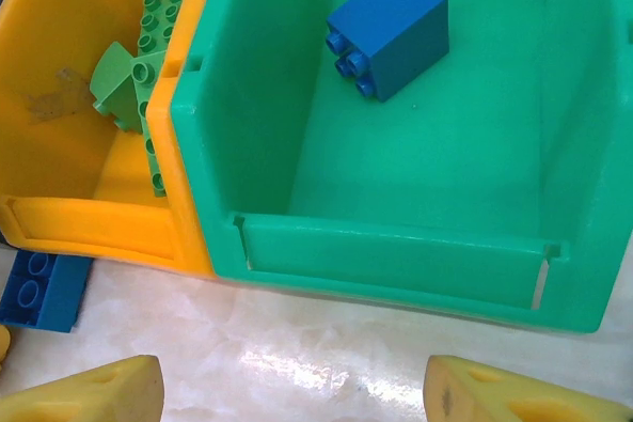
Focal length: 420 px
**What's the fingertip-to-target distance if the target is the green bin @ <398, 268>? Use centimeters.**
5cm

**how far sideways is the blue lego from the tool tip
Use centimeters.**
Left: 12cm

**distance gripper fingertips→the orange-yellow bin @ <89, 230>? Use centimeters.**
13cm

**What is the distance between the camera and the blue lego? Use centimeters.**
20cm

